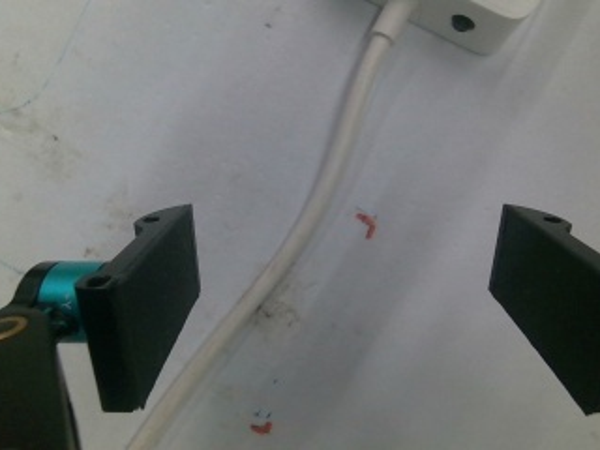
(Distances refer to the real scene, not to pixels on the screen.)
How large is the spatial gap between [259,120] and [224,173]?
2.7cm

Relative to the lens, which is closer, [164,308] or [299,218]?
[164,308]

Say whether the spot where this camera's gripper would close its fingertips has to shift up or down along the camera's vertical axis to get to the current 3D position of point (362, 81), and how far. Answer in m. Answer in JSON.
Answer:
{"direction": "up", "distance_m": 0.064}

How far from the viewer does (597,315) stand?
0.238 ft

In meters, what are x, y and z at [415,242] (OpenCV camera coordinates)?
(0.047, 0.007, 0.166)

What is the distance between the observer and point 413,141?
0.166 meters

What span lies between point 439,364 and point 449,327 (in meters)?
0.016

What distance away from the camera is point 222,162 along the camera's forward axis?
0.173 m

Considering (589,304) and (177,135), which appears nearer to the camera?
(589,304)

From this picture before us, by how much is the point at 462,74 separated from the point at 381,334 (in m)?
0.112

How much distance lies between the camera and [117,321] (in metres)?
0.072

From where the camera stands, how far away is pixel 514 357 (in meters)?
0.162

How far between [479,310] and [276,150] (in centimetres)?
10.6

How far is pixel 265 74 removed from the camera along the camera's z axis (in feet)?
0.562

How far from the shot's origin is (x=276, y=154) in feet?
0.561

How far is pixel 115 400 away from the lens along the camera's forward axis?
0.249 ft

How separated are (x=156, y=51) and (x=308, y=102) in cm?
6.9

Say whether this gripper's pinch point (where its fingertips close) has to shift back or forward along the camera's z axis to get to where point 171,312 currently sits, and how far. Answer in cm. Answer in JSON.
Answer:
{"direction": "back", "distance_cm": 1.9}

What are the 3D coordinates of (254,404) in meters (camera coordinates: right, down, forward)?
(-0.019, 0.076, 0.172)

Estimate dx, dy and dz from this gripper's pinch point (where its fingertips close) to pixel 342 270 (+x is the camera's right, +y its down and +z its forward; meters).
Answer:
(0.005, 0.012, 0.055)

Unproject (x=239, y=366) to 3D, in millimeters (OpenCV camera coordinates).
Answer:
(-26, 60, 173)

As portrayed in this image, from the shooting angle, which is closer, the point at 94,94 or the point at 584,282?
the point at 584,282

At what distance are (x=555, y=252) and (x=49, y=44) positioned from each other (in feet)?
0.684

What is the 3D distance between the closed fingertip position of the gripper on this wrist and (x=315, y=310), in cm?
6.3

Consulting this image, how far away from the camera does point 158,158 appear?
176 millimetres
